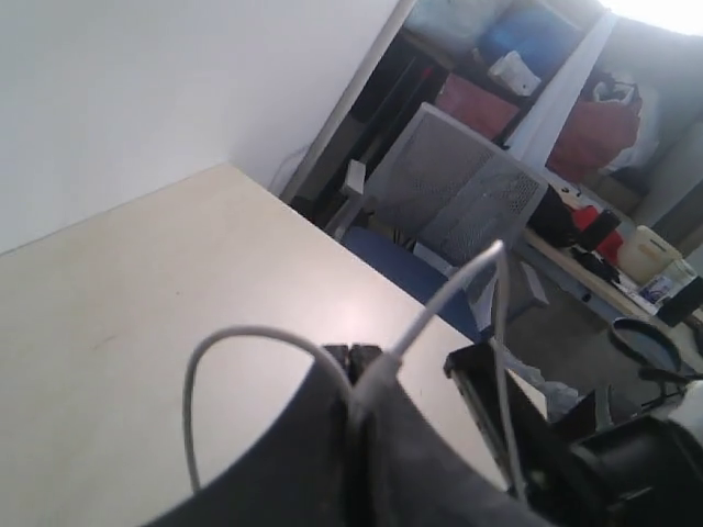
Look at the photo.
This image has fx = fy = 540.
Distance of pixel <614, 240> from the lens? Tell me briefly.
Depth: 6.6 ft.
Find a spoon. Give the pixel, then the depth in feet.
I don't see the spoon anywhere in the frame.
Point to the chair, then give the depth in feet.
<461, 198>, 5.3 ft
